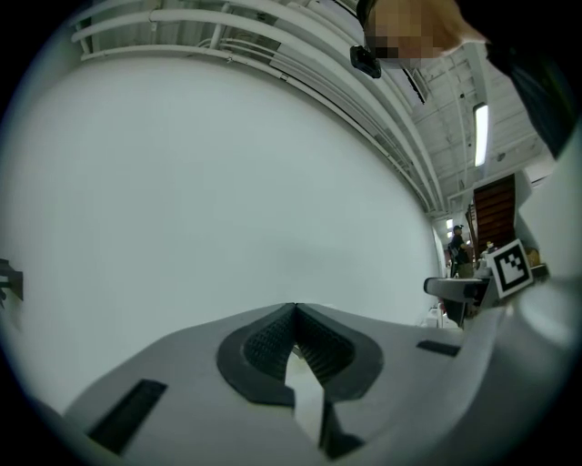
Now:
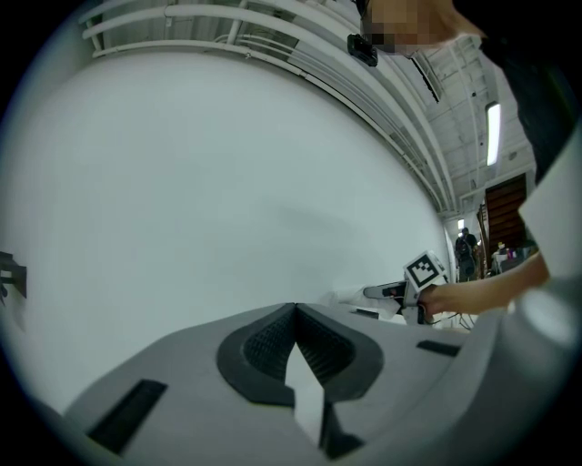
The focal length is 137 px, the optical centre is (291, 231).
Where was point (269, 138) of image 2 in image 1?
[239, 148]
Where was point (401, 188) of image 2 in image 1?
[384, 190]
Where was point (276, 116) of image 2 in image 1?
[250, 123]
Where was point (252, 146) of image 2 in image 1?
[221, 157]
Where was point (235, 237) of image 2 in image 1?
[200, 246]
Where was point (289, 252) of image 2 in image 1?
[252, 259]
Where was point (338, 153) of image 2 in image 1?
[313, 158]
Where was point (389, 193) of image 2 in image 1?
[369, 195]
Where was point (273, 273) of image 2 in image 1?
[235, 279]
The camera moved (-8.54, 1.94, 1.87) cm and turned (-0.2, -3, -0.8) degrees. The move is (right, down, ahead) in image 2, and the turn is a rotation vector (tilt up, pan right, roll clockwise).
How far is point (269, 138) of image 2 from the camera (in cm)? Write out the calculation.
In image 1: (239, 148)
Lens distortion: too large to triangulate
Depth by eye: about 43.2 cm
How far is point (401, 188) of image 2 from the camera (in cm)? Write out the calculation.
In image 1: (384, 190)
Lens distortion: too large to triangulate
Depth by eye: about 100.2 cm
